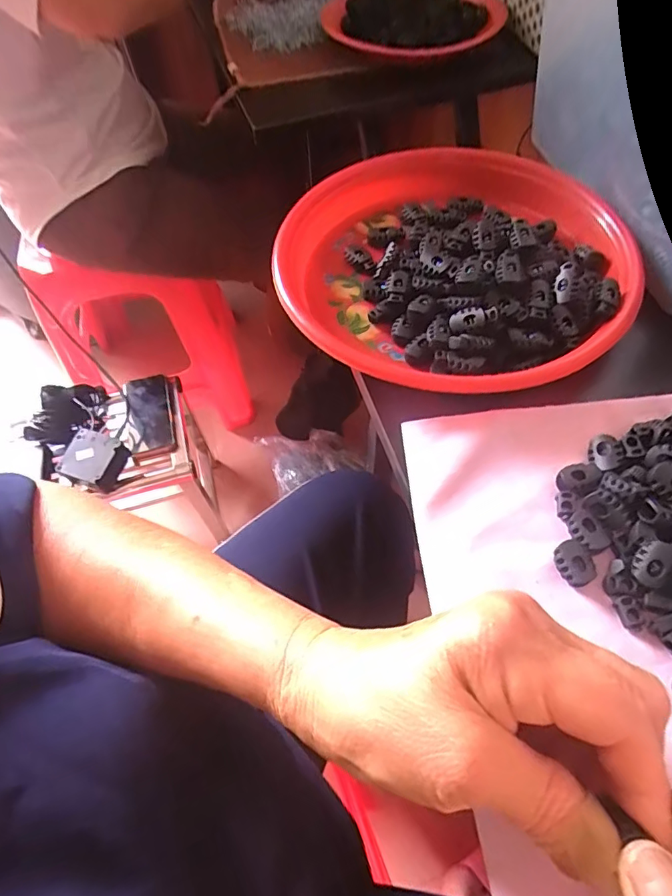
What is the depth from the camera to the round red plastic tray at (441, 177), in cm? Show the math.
Opposite edges: (272, 270), (644, 270)
Physical size across the view ≈ 25.7 cm
Size in pixels = 644 − 272 = 372 px
Focal length ≈ 510 px
Depth = focal length × physical size / size in pixels = 510 × 25.7 / 372 = 35.2 cm
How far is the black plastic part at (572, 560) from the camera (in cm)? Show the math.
Opposite edges: (563, 541), (587, 584)
Physical size across the view ≈ 2.4 cm
Size in pixels = √((587 − 563)² + (584 − 541)²) = 49 px
Depth = focal length × physical size / size in pixels = 510 × 2.4 / 49 = 25.0 cm
